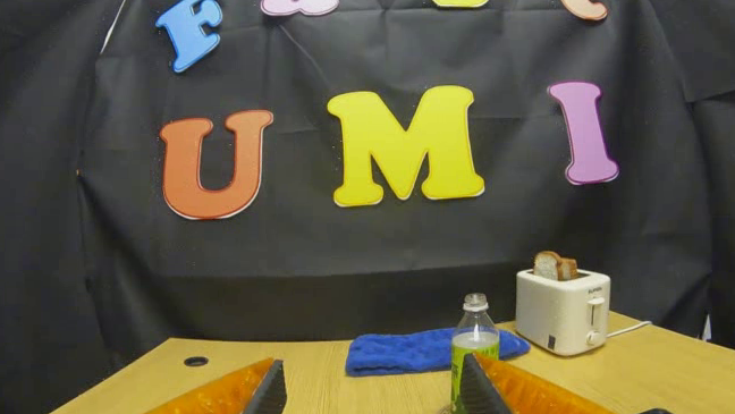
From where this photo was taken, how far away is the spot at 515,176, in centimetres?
about 75.5 centimetres
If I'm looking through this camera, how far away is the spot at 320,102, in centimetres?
about 79.9 centimetres
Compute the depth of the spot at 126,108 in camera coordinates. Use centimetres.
about 78.3 centimetres
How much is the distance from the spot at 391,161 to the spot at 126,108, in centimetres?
about 72.1 centimetres
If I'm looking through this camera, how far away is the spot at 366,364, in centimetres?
about 56.6 centimetres
